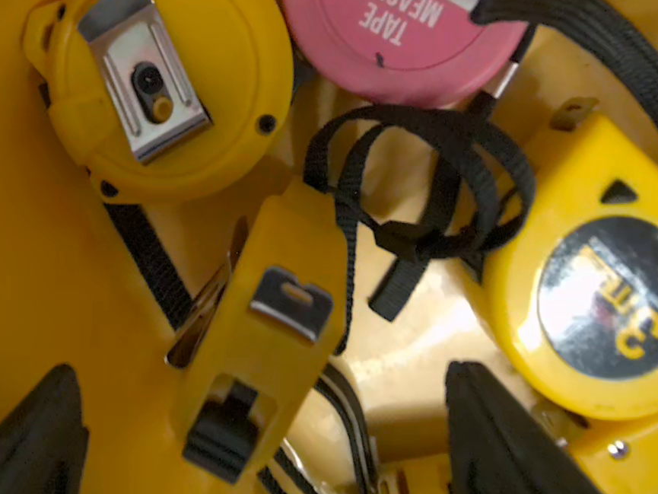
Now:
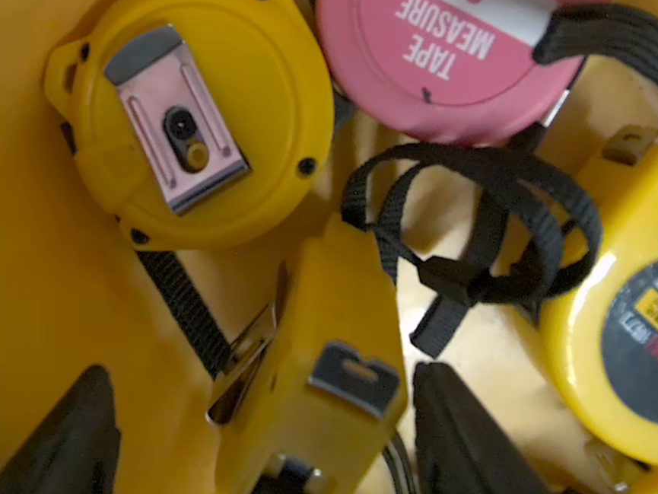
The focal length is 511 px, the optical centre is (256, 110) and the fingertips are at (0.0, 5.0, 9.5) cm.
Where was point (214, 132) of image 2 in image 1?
[178, 86]
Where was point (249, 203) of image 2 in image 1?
[211, 156]
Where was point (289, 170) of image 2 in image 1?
[249, 126]
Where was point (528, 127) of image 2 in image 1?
[477, 94]
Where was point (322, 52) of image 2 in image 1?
[285, 19]
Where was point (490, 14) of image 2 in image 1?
out of view
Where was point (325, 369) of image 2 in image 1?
[265, 293]
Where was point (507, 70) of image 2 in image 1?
[455, 38]
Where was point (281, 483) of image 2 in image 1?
[227, 410]
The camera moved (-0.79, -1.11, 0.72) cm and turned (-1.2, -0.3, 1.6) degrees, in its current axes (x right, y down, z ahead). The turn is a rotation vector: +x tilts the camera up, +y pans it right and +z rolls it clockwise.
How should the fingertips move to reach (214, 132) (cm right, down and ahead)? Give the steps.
In image 1: (178, 86)
Lens distortion: small
With the camera's turn undone = (178, 86) rotated by (1.2, 0.3, -1.6) degrees = (180, 77)
Shift in y = 77 - 132 = -55 px
Pixels from centre = 77 - 110 = -33 px
Depth = (focal length * move down - pixels from centre * move ahead) / shift = (511 * (-1.11) - (-33) * 0.72) / (-55) = (-567.21 - (-23.76)) / (-55) = -543.45 / (-55) = 9.9 cm
Right of the camera = (x - centre x) * depth / focal length = (214 - 256) * 9.9 / 511 = -0.8 cm
Down from the camera = (y - centre y) * depth / focal length = (132 - 110) * 9.9 / 511 = 0.4 cm
Offset = (right, down, depth) - fingertips = (-0.8, 0.4, 9.9) - (0.0, 5.0, 9.5) = (-0.8, -4.6, 0.4) cm
Between the fingers? no
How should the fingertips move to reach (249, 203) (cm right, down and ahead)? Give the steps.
In image 1: (211, 156)
Lens distortion: small
With the camera's turn undone = (211, 156) rotated by (1.2, 0.3, -1.6) degrees = (215, 146)
Shift in y = 146 - 203 = -57 px
Pixels from centre = 146 - 110 = 36 px
Depth = (focal length * move down - pixels from centre * move ahead) / shift = (511 * (-1.11) - 36 * 0.72) / (-57) = (-567.21 - 25.92) / (-57) = -593.13 / (-57) = 10.4 cm
Right of the camera = (x - centre x) * depth / focal length = (249 - 256) * 10.4 / 511 = -0.1 cm
Down from the camera = (y - centre y) * depth / focal length = (203 - 110) * 10.4 / 511 = 1.9 cm
Offset = (right, down, depth) - fingertips = (-0.1, 1.9, 10.4) - (0.0, 5.0, 9.5) = (-0.1, -3.1, 0.9) cm
Between the fingers? no
